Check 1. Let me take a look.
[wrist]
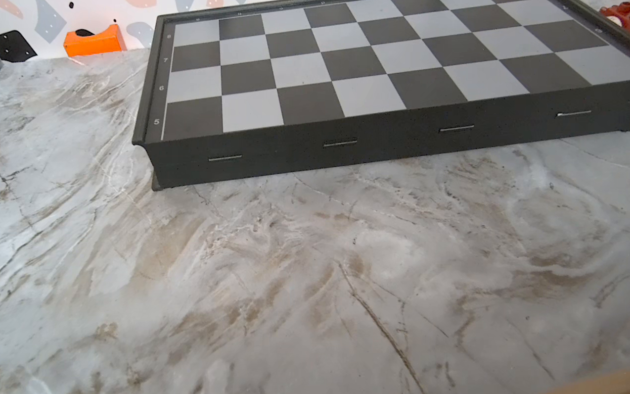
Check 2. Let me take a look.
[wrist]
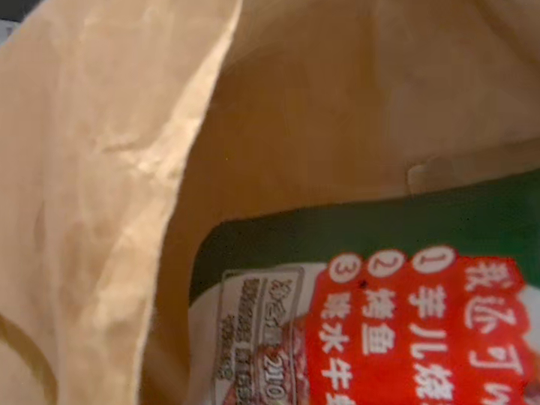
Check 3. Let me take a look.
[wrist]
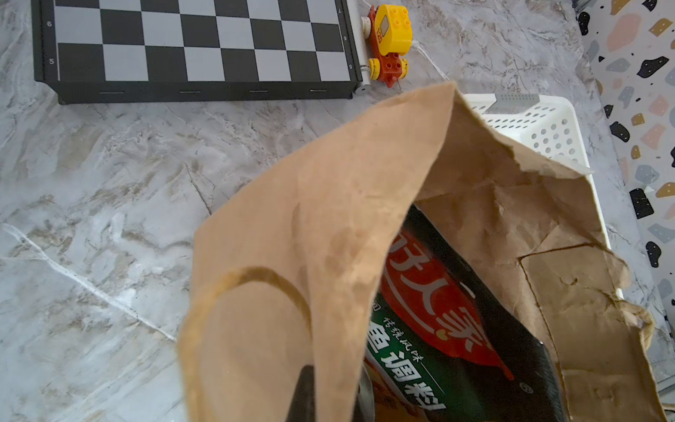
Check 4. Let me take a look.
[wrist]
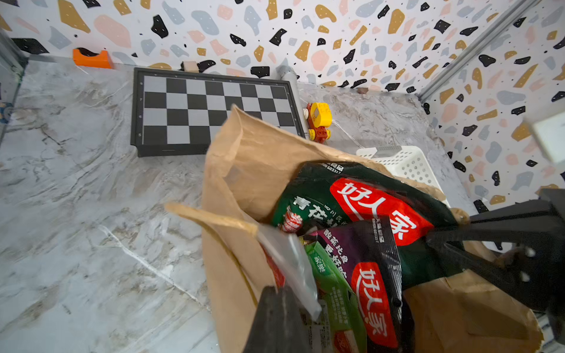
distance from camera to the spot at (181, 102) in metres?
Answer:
0.414 m
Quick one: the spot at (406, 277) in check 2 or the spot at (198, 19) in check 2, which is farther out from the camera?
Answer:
the spot at (406, 277) in check 2
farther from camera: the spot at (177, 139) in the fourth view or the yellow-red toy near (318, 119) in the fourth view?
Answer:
the yellow-red toy near (318, 119) in the fourth view
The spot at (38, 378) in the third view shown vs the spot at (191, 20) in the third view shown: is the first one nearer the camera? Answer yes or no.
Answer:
yes
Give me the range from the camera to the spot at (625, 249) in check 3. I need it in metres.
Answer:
0.549 m
